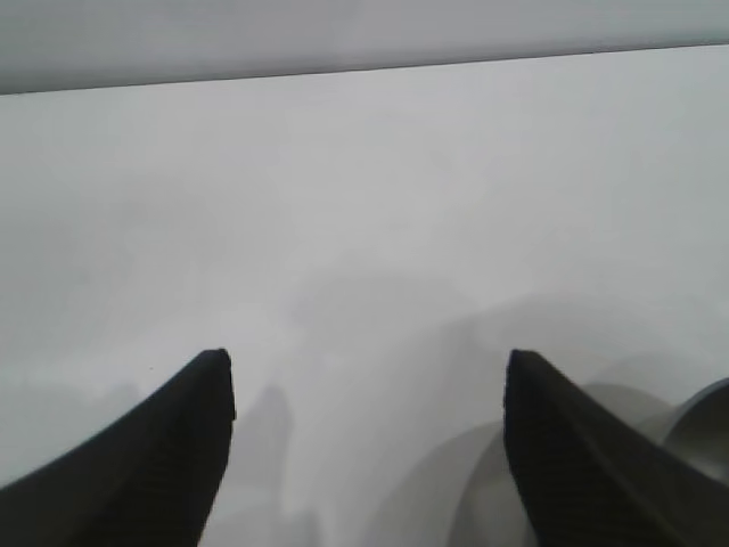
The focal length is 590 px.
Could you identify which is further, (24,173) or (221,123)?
(221,123)

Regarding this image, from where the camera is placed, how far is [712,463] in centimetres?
29.7

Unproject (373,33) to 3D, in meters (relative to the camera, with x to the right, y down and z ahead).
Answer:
(0.001, -0.136, 0.357)

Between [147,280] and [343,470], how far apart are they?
12.1cm

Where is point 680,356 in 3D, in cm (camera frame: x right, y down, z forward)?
(19.2, 6.1, 36.9)

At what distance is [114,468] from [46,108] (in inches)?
9.65

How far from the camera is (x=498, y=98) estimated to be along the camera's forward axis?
399 mm

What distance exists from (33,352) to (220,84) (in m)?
0.16

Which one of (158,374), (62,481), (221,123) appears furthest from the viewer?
(221,123)

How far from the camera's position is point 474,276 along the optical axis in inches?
13.11

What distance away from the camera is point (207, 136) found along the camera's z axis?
0.30 meters

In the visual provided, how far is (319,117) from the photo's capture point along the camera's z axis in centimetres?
33.2

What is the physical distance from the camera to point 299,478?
0.26 m

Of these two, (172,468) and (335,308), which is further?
(335,308)

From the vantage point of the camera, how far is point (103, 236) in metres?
0.26

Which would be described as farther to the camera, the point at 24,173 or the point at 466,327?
the point at 466,327

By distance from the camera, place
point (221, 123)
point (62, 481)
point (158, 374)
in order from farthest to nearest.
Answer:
1. point (221, 123)
2. point (158, 374)
3. point (62, 481)

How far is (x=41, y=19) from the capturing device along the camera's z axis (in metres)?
0.27

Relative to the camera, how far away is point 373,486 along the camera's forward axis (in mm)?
266

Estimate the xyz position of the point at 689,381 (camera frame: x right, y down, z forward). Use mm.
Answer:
(195, 76, 364)

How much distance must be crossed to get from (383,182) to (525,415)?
0.771 ft

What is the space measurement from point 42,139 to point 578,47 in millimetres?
385

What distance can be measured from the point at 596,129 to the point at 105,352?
1.160ft
